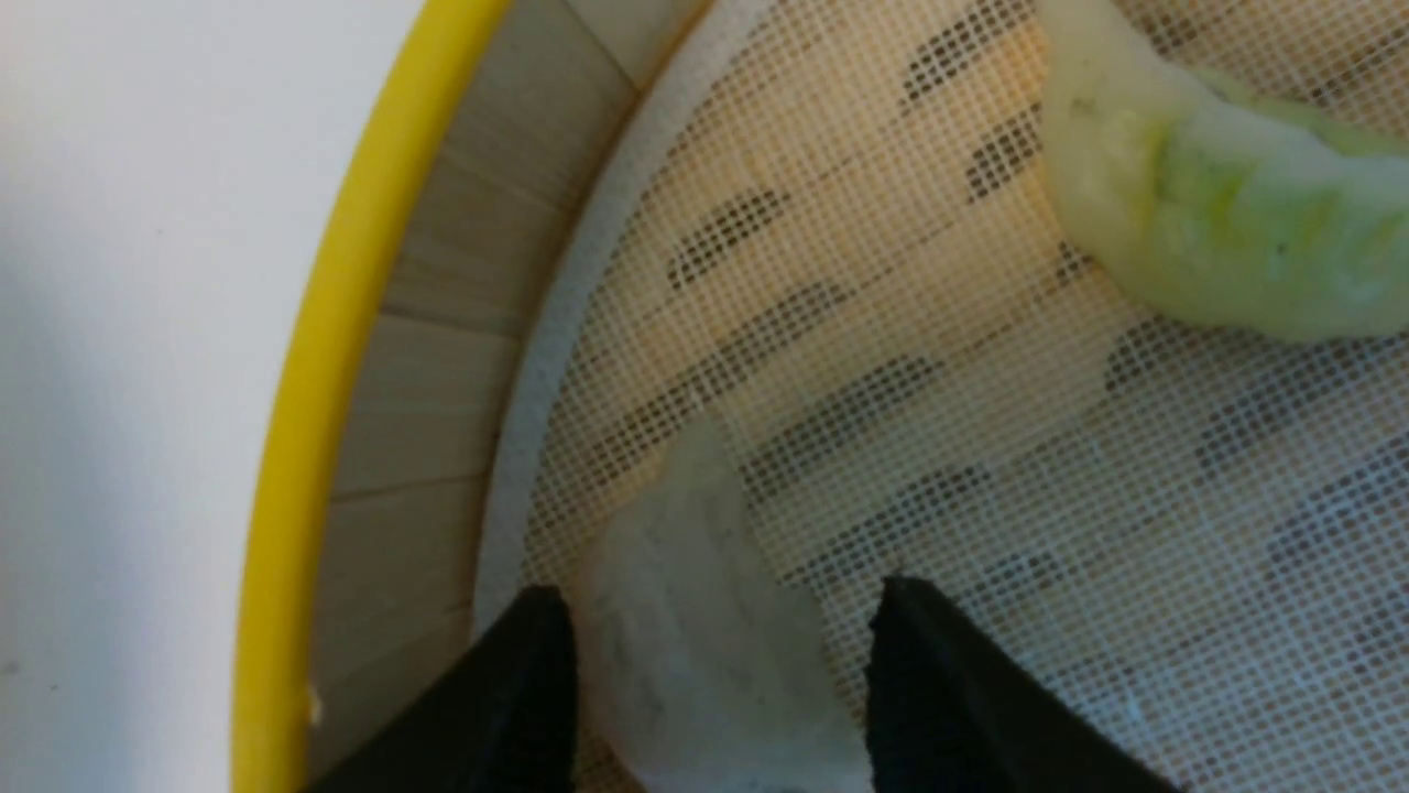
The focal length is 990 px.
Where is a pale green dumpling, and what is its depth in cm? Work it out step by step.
Position in the image: (1230, 199)
Opposite edges: (1153, 308), (1256, 95)
Apparent size = sqrt((1256 - 1153)**2 + (308 - 95)**2) = 237 px
Real size ~ 2.3 cm
Depth = focal length * real size / apparent size = 990 * 2.3 / 237 = 9.6 cm
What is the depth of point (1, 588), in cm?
16.6
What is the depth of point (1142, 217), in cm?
9.9
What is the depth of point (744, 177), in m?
0.119
